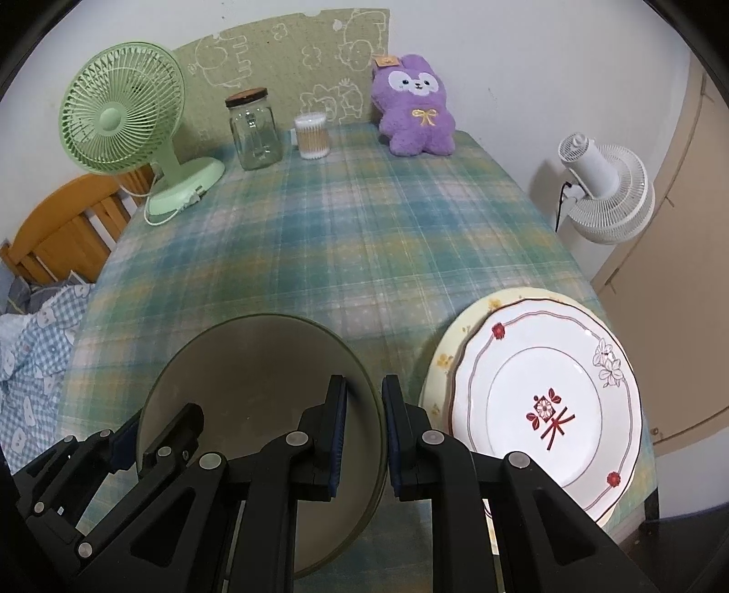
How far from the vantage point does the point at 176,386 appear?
12.5cm

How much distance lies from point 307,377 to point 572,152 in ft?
2.20

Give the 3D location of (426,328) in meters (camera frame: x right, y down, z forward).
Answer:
(0.055, 0.014, 0.240)

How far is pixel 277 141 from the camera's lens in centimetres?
40.1

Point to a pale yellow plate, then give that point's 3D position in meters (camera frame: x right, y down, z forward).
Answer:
(460, 337), at (0.068, 0.018, 0.186)

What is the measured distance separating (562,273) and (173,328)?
1.452ft

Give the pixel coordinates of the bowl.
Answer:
(255, 373)

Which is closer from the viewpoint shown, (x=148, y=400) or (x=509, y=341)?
(x=148, y=400)

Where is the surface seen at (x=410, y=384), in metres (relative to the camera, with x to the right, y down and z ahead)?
(0.037, 0.057, 0.213)

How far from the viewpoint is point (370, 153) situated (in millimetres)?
424

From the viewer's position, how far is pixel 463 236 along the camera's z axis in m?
0.30

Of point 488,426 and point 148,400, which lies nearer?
point 148,400

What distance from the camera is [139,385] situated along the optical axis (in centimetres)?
21.1

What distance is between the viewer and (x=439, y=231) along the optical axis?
0.31 m

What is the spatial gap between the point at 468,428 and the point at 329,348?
0.10m

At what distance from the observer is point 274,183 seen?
38.4 centimetres

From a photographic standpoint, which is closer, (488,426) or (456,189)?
(488,426)

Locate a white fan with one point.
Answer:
[606, 192]

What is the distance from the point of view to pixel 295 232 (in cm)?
31.5

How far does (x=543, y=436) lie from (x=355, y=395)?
5.95 inches
